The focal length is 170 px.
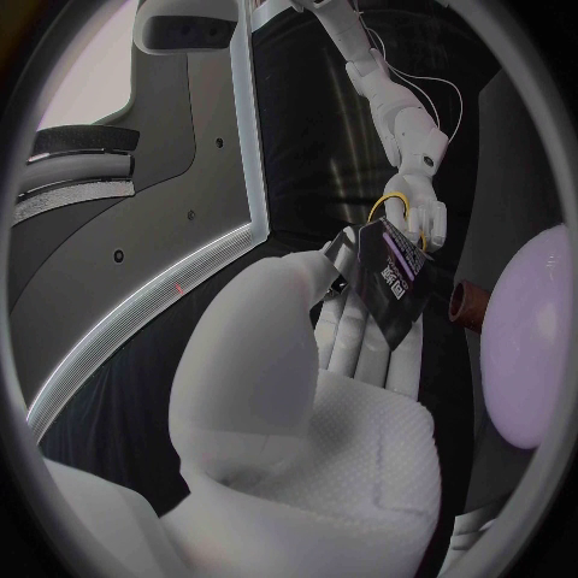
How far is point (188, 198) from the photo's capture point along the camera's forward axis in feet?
3.47

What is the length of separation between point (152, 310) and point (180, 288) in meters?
0.27

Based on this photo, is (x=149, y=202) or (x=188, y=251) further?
(x=188, y=251)

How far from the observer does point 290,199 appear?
1.49m

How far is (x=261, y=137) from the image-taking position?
1317mm

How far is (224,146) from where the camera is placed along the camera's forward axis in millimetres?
1130

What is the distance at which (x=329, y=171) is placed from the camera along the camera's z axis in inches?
45.73

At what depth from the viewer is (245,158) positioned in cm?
130.1

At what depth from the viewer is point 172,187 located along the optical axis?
941 millimetres

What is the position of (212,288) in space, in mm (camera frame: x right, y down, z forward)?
(-630, -3, 1234)

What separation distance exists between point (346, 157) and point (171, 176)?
1.30 m

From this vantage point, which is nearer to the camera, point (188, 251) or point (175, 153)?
point (175, 153)

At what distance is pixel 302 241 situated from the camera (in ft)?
5.29

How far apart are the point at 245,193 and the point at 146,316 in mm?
1216

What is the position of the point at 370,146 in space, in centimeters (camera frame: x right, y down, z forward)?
(55.5, -79.5, 90.2)

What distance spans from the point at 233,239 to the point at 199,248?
338 mm

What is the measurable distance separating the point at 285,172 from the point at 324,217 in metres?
0.49

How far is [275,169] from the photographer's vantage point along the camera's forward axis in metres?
1.42

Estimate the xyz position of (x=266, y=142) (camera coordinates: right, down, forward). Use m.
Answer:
(-0.227, -1.113, 1.320)

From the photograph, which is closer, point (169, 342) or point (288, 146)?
point (169, 342)

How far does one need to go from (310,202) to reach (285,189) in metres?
0.27
